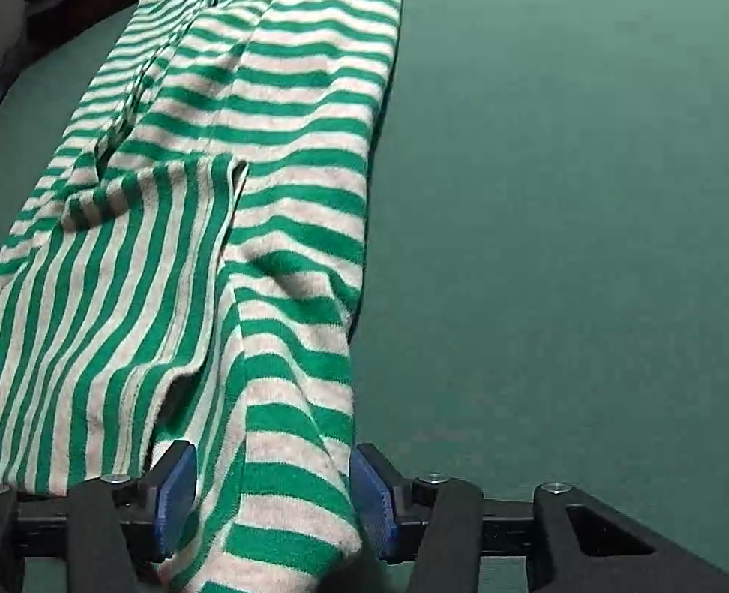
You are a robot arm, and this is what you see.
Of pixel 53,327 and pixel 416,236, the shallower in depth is pixel 416,236.
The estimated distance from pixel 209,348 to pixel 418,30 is 21cm.
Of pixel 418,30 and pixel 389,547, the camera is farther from pixel 418,30.
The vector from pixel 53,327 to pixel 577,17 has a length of 31cm.
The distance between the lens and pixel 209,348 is 21cm.
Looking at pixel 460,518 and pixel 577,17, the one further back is pixel 577,17.
